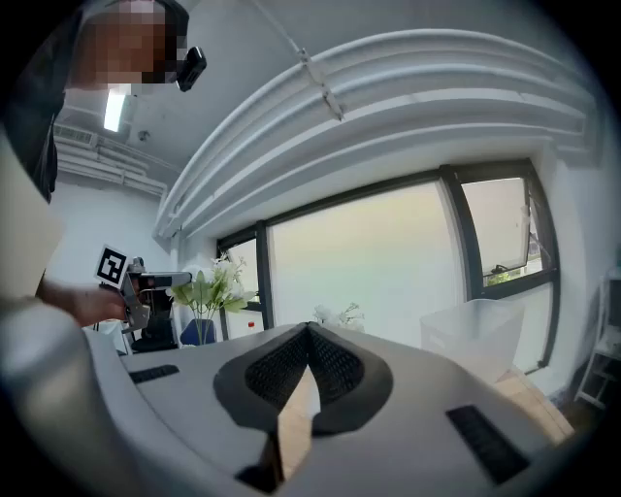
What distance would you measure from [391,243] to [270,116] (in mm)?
1076

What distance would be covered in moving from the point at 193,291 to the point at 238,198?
48.04 inches

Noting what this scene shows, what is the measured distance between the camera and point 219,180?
3.194 ft

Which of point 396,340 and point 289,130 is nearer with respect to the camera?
point 289,130

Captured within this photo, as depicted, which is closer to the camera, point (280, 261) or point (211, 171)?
point (211, 171)

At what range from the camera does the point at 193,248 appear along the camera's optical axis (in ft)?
5.469

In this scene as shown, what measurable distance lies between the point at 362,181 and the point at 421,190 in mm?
442

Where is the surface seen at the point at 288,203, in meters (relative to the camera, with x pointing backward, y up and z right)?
(-1.142, 0.372, -0.181)

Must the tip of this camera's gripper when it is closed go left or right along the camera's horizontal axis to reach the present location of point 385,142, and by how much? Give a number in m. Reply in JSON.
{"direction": "right", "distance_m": 0.436}

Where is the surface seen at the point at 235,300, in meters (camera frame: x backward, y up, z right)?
(-0.279, -0.107, -0.159)

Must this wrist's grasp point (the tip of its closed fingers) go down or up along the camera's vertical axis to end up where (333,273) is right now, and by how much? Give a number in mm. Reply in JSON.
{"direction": "down", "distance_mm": 131}

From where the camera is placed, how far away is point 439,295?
76.0 centimetres

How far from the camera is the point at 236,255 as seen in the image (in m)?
1.768

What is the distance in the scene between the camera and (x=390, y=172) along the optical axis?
0.823m

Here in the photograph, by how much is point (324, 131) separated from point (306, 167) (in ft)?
0.864

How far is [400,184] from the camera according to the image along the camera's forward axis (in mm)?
891

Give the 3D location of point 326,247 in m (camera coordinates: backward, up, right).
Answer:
(-1.167, 0.020, 0.122)

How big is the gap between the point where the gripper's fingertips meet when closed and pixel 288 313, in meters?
1.309

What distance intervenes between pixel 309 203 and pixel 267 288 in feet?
2.881

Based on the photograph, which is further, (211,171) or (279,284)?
(279,284)

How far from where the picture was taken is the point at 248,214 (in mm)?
1230

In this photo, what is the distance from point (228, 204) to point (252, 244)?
49.3 cm

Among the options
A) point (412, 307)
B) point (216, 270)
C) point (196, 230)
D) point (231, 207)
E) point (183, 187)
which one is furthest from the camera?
point (196, 230)

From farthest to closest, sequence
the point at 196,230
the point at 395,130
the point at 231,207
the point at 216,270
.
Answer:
1. the point at 196,230
2. the point at 231,207
3. the point at 395,130
4. the point at 216,270

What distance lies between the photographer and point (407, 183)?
2.858 ft

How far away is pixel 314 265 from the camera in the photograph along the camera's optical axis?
47.34 inches

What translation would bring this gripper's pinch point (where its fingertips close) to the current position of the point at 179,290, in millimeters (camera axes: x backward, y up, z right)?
(-137, -34, -274)
